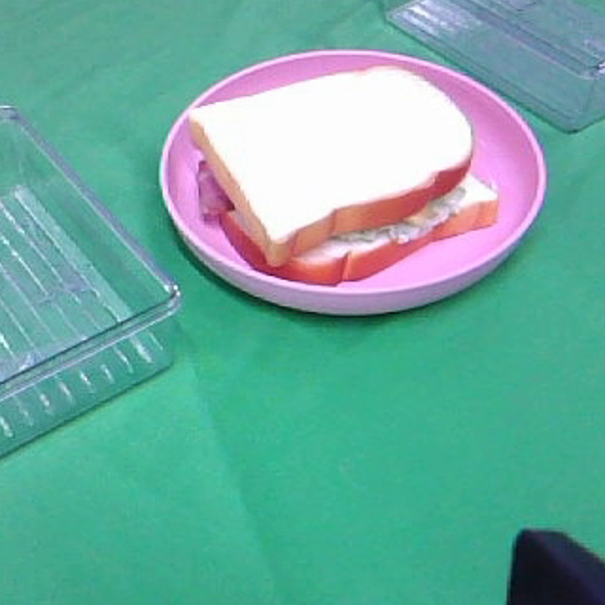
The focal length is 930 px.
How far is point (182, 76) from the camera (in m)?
0.63
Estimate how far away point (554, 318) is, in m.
0.48
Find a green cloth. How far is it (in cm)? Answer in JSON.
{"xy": [248, 562], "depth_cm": 39.2}
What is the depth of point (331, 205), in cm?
46.7
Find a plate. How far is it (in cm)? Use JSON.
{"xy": [507, 159], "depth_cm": 53.0}
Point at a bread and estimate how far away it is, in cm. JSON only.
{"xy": [331, 155], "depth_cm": 49.1}
